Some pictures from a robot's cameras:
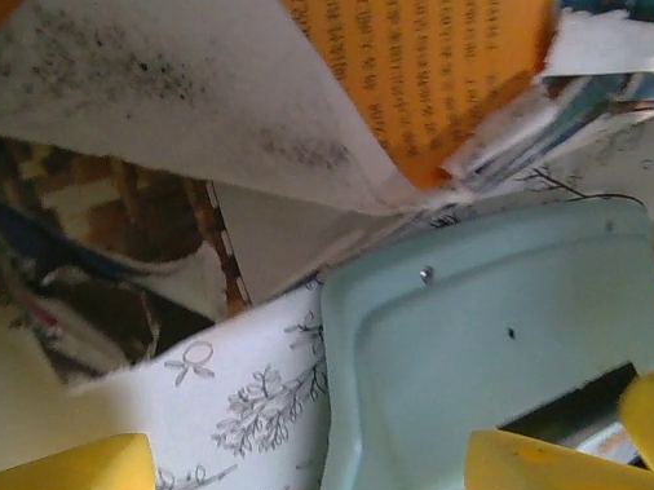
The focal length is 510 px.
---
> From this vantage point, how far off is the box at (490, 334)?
11.7 cm
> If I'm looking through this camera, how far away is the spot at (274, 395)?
11.3 cm
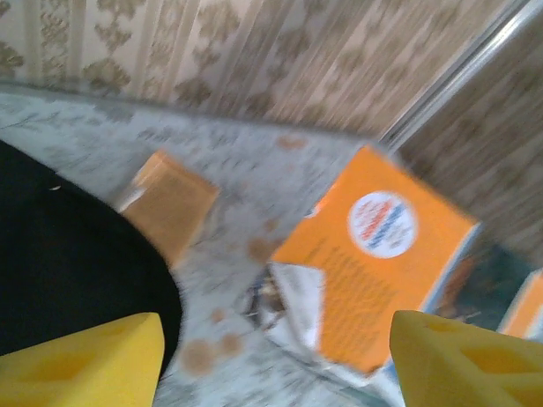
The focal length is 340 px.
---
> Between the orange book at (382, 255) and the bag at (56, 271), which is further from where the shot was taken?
the bag
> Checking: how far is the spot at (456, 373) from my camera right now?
6.2 cm
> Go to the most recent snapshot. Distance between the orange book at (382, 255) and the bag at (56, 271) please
26.9 cm
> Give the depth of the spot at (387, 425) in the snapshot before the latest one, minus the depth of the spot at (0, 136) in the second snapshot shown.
-31.9 cm
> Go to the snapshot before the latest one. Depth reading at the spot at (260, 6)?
6.5 cm
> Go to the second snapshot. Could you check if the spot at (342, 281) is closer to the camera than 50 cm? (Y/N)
Y
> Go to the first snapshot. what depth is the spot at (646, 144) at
16.1 cm
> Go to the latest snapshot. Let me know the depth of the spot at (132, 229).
33.1 cm
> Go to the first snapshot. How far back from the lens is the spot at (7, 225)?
5.9 cm
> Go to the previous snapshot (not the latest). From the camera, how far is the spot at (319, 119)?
7.3 cm
